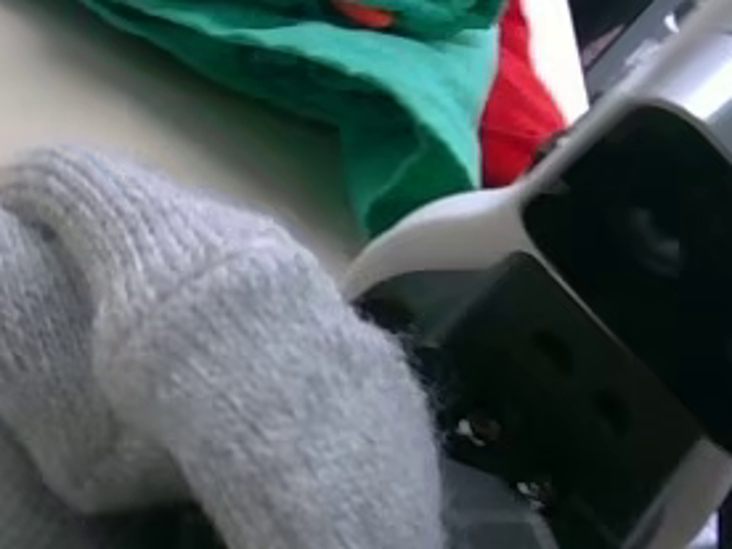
Need the camera-distance difference: the surface at (627, 91) minus the socks at pixel (160, 423).
(A) 3.1 inches
(B) 1.7 inches
(C) 0.9 inches
(D) 0.5 inches
-> B
Which is nearer to the camera, would you say: the surface at (709, 51) or the surface at (566, 449)?
(A) the surface at (566, 449)
(B) the surface at (709, 51)
-> B
Where along the depth axis is the surface at (303, 271), counting from the camera?
(A) 2.9 inches
(B) 4.1 inches
-> A
The surface at (30, 67) or the surface at (717, 420), farther from camera?
(A) the surface at (30, 67)
(B) the surface at (717, 420)
-> A
Quick one: depth of the surface at (59, 96)?
(A) 10.5 inches
(B) 4.8 inches
-> A
